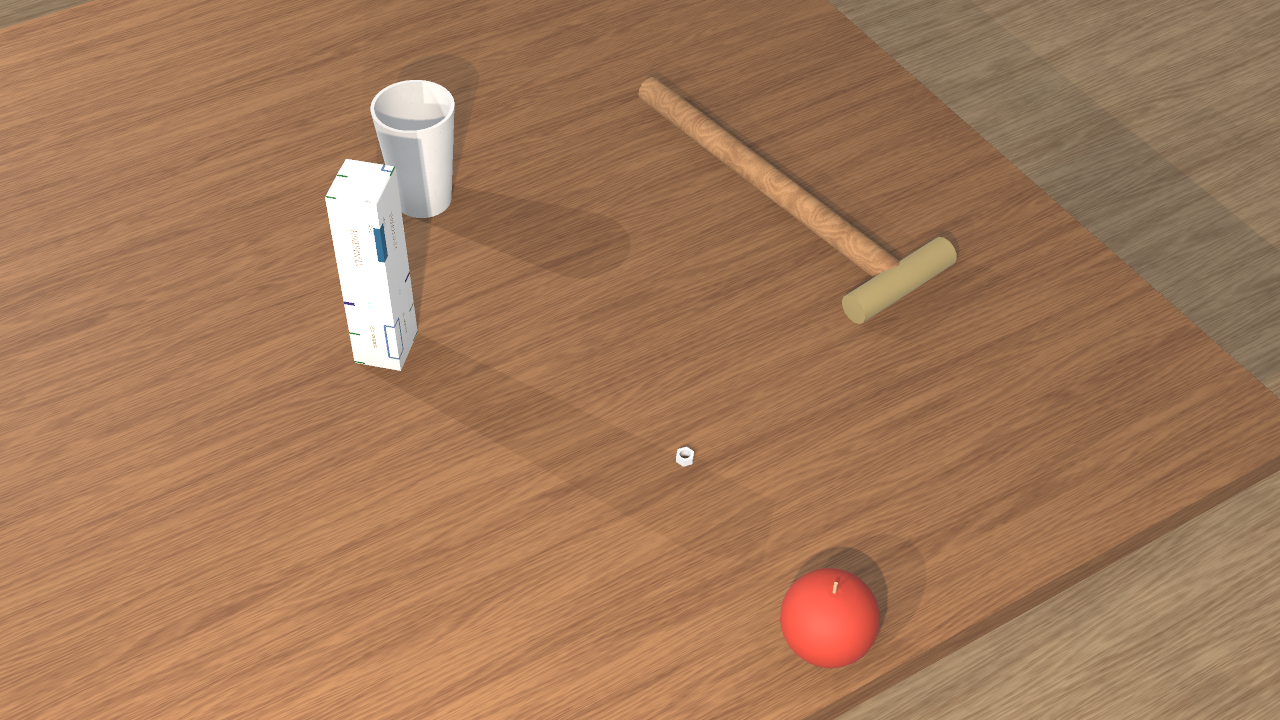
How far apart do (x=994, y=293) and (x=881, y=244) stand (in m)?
0.11

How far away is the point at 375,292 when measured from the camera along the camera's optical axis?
1252mm

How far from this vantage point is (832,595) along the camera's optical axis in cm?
109.9

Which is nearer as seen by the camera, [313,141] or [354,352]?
[354,352]

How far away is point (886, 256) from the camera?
54.10 inches

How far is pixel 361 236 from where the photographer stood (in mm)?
1210

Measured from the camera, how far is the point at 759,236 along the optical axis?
142.6 cm

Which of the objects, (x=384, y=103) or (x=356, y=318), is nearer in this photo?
(x=356, y=318)

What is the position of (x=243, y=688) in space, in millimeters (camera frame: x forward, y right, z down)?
(1119, -272, 225)

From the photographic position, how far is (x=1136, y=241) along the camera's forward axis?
92.66 inches

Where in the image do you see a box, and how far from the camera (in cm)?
[372, 262], 122.8 cm

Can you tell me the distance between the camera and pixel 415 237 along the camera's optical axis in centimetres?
142.1

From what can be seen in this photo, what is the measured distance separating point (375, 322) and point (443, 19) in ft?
1.55

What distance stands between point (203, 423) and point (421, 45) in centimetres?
50.2

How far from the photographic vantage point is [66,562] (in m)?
1.19

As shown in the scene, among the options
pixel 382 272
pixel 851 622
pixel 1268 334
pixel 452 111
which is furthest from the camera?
pixel 1268 334

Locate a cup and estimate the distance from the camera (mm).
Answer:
(417, 148), 1368 mm

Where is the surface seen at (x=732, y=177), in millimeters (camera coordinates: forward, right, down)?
(1478, 84, -165)

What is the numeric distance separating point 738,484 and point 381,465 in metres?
0.27
